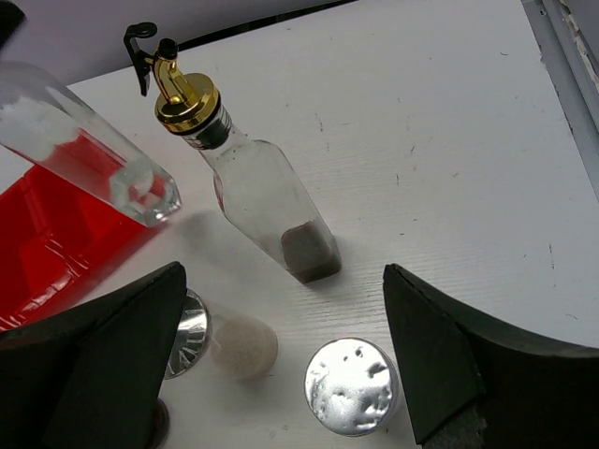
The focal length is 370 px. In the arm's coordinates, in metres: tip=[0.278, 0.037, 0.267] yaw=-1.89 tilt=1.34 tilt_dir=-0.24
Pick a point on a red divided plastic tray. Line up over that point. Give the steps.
Red divided plastic tray: pixel (65, 238)
Going straight down, the gripper lands at: (370, 349)
Gap right in the picture ≈ -0.378 m
Gap up in the picture ≈ 0.139 m
Picture right, in the arm's axes = (cos(yaw), sin(yaw)) = (cos(-1.89), sin(-1.89)) = (-0.314, -0.949)
Picture up, in the arm's axes = (-sin(yaw), cos(yaw)) = (0.949, -0.314)
Move = gap right × picture right + gap up × picture up = -0.378 × (-0.314, -0.949) + 0.139 × (0.949, -0.314) = (0.251, 0.315) m
Target = tip + move = (0.278, 0.037) + (0.251, 0.315) = (0.529, 0.352) m
Length of the move = √(0.251² + 0.315²) = 0.403 m
Lined up before the move (within 0.02 m)? 0.403 ≥ 0.02, so no
